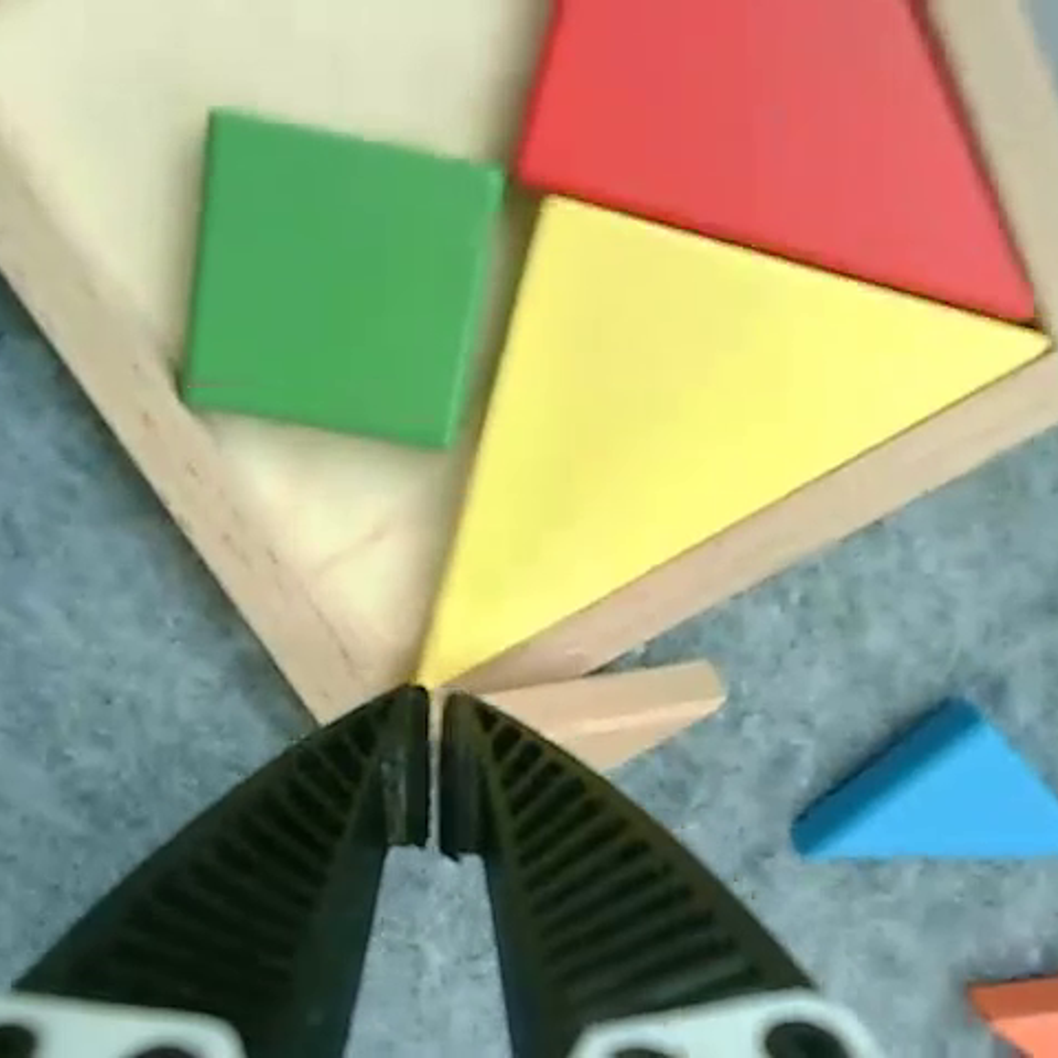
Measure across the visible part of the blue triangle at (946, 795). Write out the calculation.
True size ≈ 2.3 cm
Opposite edges: (946, 702), (946, 856)
Size in the image = 856 - 702 = 154 px
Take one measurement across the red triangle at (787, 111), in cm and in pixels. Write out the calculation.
True size ≈ 5.4 cm
Opposite edges: (548, 46), (980, 164)
Size in the image = √((980 - 548)² + (164 - 46)²) = 448 px
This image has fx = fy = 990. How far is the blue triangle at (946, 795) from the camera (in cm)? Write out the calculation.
Depth = focal length · true size / size in the image = 990 · 2.3 / 154 = 14.8 cm
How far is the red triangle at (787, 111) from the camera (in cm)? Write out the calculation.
Depth = focal length · true size / size in the image = 990 · 5.4 / 448 = 11.9 cm
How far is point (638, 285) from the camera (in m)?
0.122
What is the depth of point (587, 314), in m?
0.123
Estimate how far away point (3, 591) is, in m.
0.140
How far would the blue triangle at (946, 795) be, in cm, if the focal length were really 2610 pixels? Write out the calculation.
Depth = focal length · true size / size in the image = 2610 · 2.3 / 154 = 39.0 cm
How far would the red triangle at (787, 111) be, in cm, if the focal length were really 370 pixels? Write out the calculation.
Depth = focal length · true size / size in the image = 370 · 5.4 / 448 = 4.5 cm
